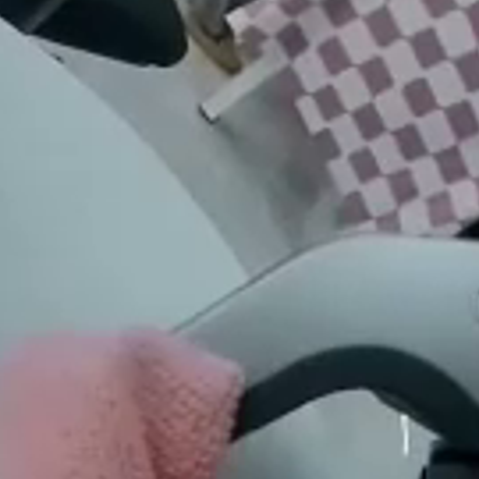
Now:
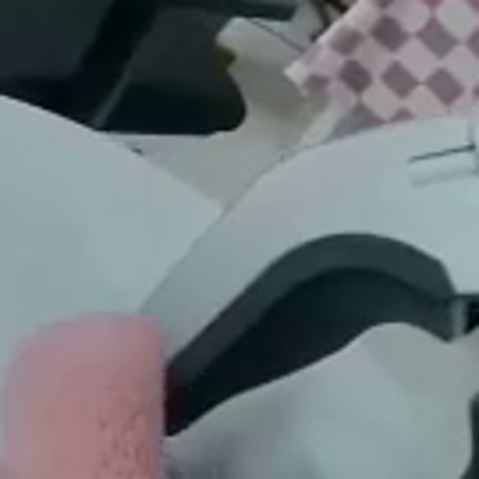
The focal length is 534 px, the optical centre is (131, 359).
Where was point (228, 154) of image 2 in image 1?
[157, 86]
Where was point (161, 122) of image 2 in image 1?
[98, 41]
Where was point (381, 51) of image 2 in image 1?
[325, 22]
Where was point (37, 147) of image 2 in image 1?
out of view
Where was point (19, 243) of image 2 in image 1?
out of view
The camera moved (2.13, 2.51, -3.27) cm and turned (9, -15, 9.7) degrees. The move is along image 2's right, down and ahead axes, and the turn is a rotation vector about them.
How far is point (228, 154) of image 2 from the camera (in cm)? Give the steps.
Match in image 1: (157, 86)
Lens distortion: too large to triangulate
Estimated depth ≈ 148.2 cm
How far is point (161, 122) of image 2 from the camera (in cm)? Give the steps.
Match in image 1: (98, 41)
Lens distortion: too large to triangulate
Estimated depth ≈ 67.9 cm
